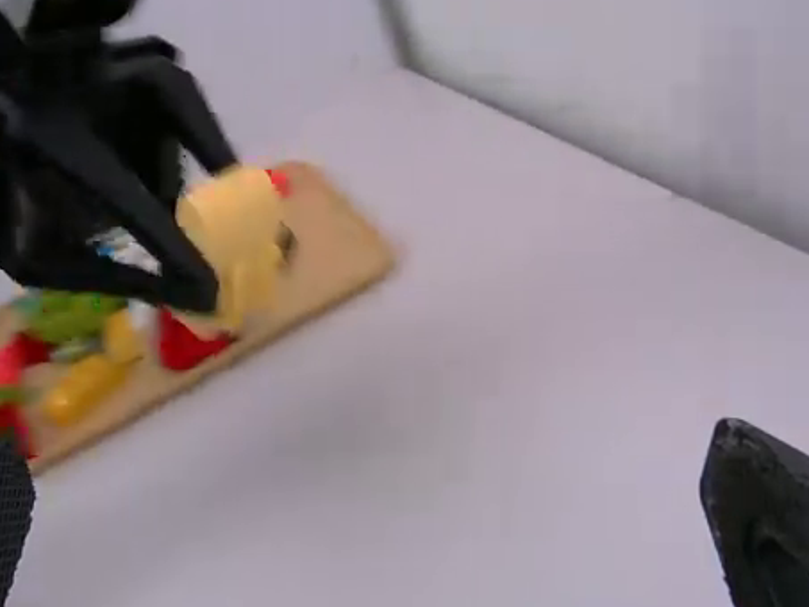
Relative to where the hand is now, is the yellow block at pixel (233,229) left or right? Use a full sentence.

Relative to the end effector, the yellow block at pixel (233,229) falls on the left.

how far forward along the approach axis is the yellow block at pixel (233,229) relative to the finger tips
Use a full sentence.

Only counting the approach direction, the yellow block at pixel (233,229) is forward of the fingertip plane by 5.1 inches.

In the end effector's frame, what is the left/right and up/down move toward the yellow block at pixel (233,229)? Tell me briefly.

Go 1.6 inches left and 1.3 inches down.

